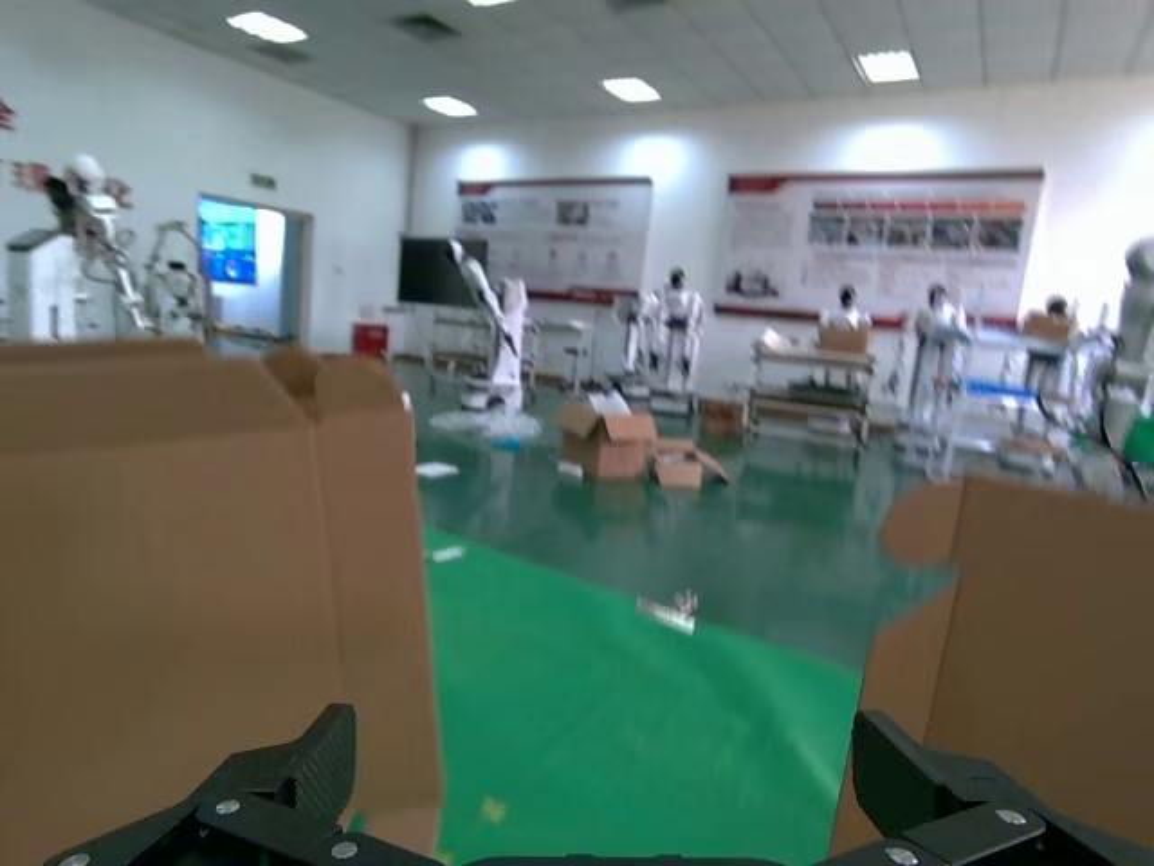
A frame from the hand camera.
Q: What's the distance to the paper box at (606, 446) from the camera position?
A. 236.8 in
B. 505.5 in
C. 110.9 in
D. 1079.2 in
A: C.
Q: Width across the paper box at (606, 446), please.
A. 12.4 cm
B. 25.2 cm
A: B.
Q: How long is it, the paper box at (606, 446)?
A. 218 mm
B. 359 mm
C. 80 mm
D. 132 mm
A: B.
